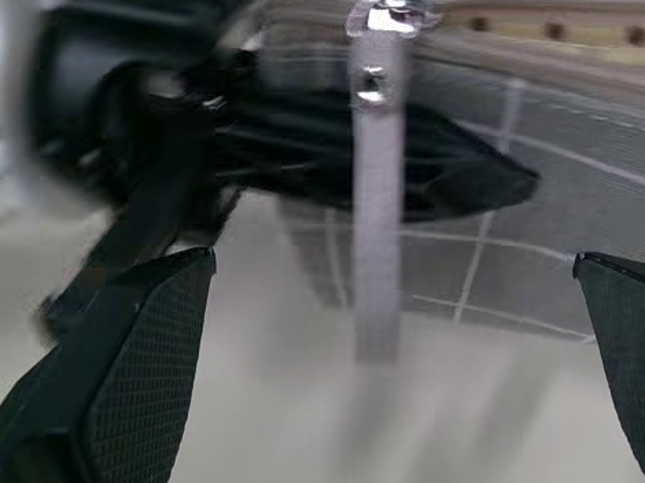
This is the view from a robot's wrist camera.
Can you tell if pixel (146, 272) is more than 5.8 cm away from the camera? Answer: Yes.
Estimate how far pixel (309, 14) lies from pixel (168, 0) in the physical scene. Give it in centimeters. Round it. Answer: 3
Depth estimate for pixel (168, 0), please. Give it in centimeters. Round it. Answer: 11
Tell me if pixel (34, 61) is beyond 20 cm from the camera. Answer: No.
